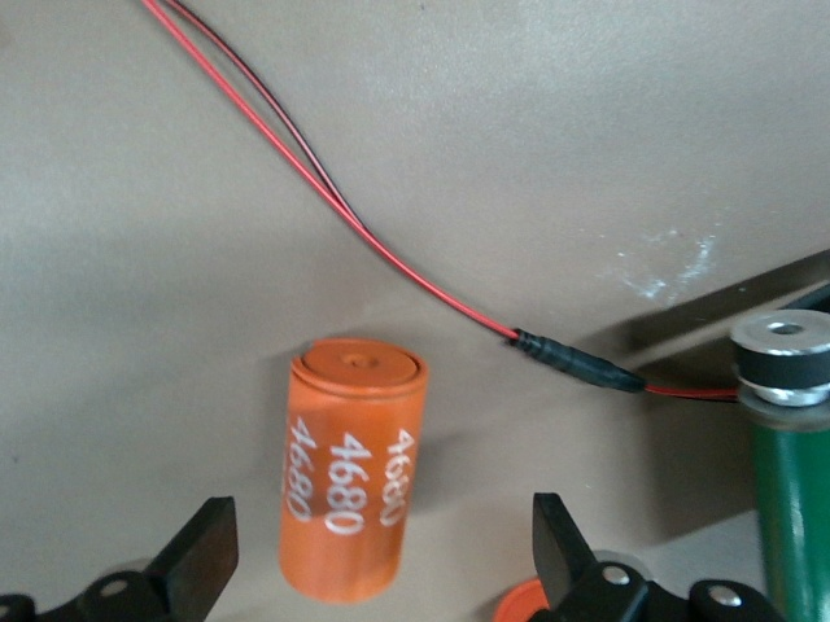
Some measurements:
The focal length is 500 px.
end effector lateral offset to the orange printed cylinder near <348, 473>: left 0.011 m
